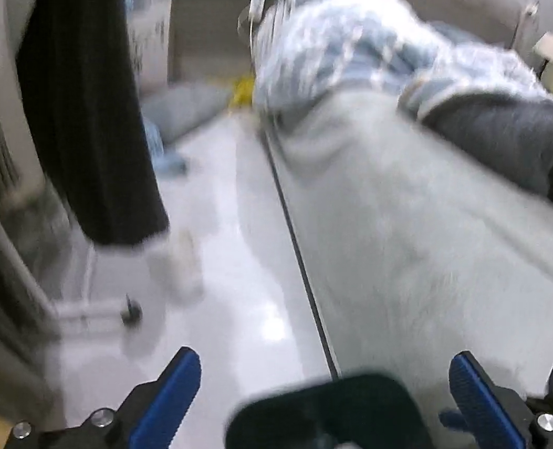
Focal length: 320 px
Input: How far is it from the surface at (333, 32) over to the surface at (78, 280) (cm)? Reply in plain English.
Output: The straight-line distance between the surface at (333, 32) and the surface at (78, 280) is 85.2 centimeters.
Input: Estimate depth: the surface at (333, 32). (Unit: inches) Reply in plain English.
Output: In camera coordinates, the surface at (333, 32) has a depth of 26.3 inches.
